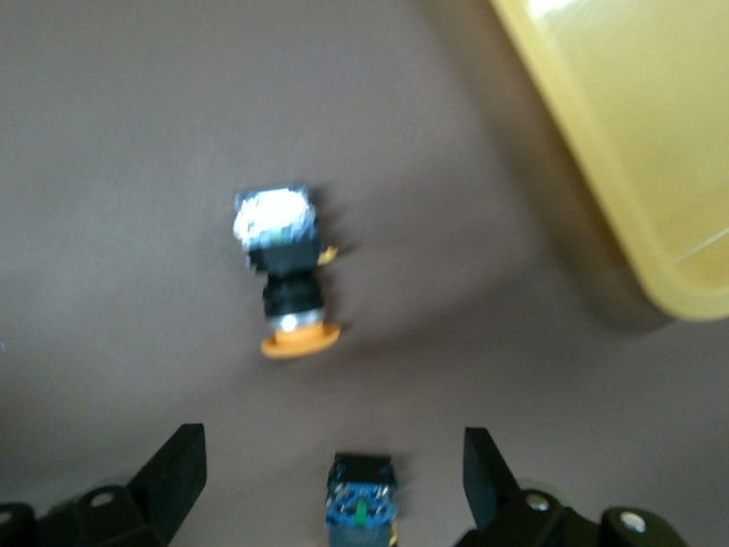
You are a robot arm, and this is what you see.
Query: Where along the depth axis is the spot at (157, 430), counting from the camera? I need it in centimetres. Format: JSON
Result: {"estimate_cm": 24.3}
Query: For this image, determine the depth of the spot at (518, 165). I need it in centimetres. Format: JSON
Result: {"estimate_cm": 22.5}
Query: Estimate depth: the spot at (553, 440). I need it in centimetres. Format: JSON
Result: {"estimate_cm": 25.1}
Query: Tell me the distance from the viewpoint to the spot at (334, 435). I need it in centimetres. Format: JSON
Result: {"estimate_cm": 24.7}
